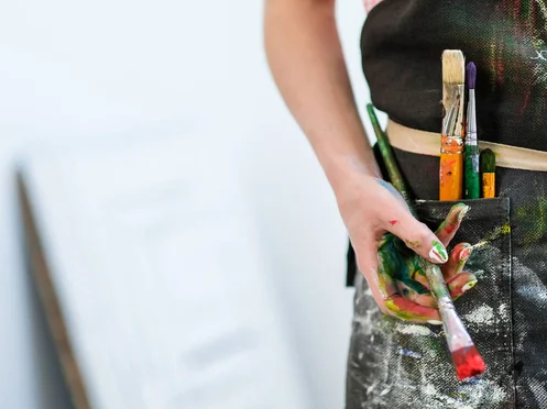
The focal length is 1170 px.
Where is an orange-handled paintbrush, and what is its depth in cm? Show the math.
Location: (452, 126)
Endpoints: (450, 200), (453, 50)
Size in the image = sqrt((453 - 450)^2 + (200 - 50)^2) = 150 px
Real size: about 13.5 cm
Distance from the camera = focal length * real size / size in the image = 1170 * 13.5 / 150 = 105.3 cm
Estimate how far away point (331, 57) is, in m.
1.207
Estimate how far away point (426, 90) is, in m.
1.086
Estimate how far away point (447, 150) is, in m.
1.047
